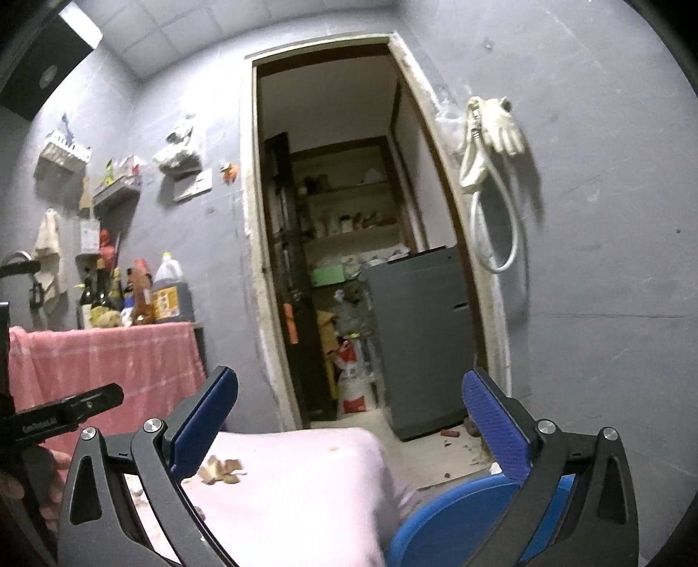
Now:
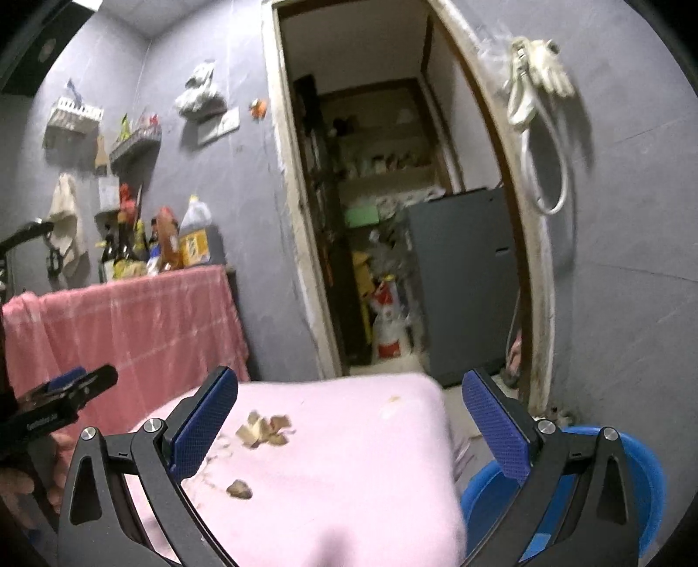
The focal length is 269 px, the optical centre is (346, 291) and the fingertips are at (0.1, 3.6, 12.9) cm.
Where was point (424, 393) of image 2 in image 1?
[361, 445]
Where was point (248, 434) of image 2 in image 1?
[206, 473]
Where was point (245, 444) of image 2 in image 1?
[203, 481]
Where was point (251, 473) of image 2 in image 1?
[206, 503]
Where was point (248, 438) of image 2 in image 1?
[205, 476]
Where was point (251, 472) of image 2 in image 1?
[206, 502]
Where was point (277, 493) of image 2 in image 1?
[227, 518]
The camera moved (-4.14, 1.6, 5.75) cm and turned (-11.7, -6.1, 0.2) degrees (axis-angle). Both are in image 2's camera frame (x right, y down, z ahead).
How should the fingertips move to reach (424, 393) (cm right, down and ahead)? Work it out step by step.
Match in image 1: (361, 445)
Lens distortion: too large to triangulate
Depth by eye ≈ 33.0 cm
Right of the camera ≈ 10.4 cm
Down from the camera ≈ 13.6 cm
Offset = (right, down, depth) - fingertips = (10.4, 13.6, 33.0) - (0.1, 3.6, 12.9) = (10.3, 10.0, 20.1) cm
Between the fingers? no
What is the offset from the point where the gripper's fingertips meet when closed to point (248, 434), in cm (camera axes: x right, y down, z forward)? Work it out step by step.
Match in image 1: (206, 473)
Lens distortion: too large to triangulate
Depth by eye ≈ 27.1 cm
Right of the camera ≈ -11.7 cm
Down from the camera ≈ 17.0 cm
Offset = (right, down, depth) - fingertips = (-11.7, 17.0, 27.1) - (0.1, 3.6, 12.9) = (-11.8, 13.4, 14.2) cm
Between the fingers? no
